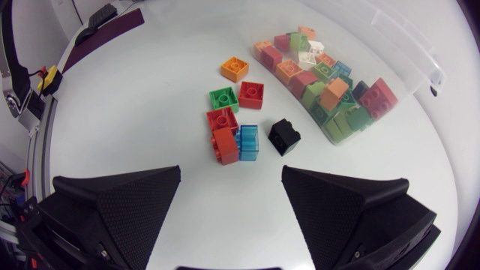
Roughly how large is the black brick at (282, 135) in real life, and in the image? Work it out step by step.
Physical size ≈ 3.5 cm
Endpoints: (274, 123), (292, 148)
Apparent size = √((292 − 274)² + (148 − 123)²) = 31 px
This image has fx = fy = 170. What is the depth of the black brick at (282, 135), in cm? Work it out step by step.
Depth = focal length × physical size / apparent size = 170 × 3.5 / 31 = 19.2 cm
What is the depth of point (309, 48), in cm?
16.6
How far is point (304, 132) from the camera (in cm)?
21.9
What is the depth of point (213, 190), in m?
0.18
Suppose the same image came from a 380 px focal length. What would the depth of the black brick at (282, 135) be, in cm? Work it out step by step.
Depth = focal length × physical size / apparent size = 380 × 3.5 / 31 = 42.9 cm
